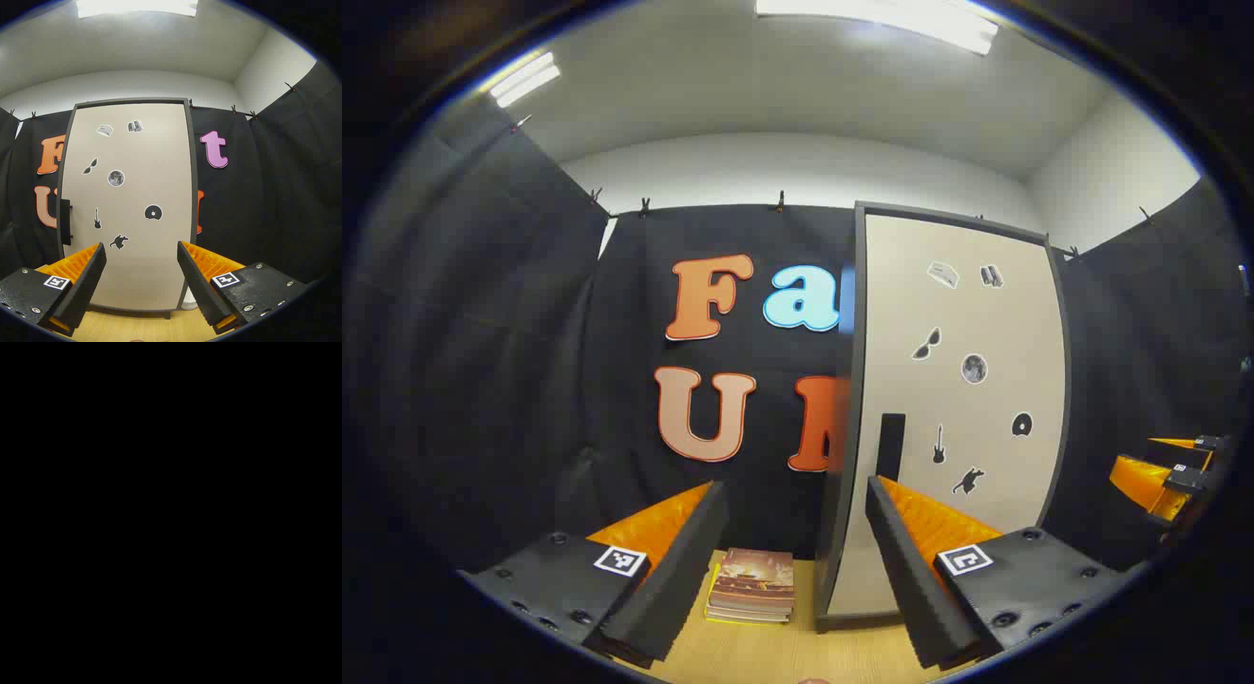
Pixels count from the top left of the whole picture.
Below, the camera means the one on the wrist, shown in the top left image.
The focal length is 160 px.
- please estimate depth for the spot at pixel column 88, row 109
Use a full sentence.
- The spot at pixel column 88, row 109 appears at a camera distance of 42.7 cm.
- What is the direct line distance between the spot at pixel column 88, row 109 and the dark handle @ column 65, row 221? Use a full sentence.
- The direct distance between the spot at pixel column 88, row 109 and the dark handle @ column 65, row 221 works out to 41.9 cm.
- In this photo, does the dark handle @ column 65, row 221 lie less than 63 cm from the point the shot was taken from? (Y/N)
- Y
- Of the spot at pixel column 141, row 235 and the spot at pixel column 213, row 210, which has the smaller depth? Use a full sentence.
- Between the spot at pixel column 213, row 210 and the spot at pixel column 141, row 235, the nearer to the camera turns out to be the spot at pixel column 141, row 235.
- Work out how far the spot at pixel column 26, row 251 is from the camera's viewpoint. Use a full sentence.
- From the viewpoint of this photo, the spot at pixel column 26, row 251 is 54.2 cm away.
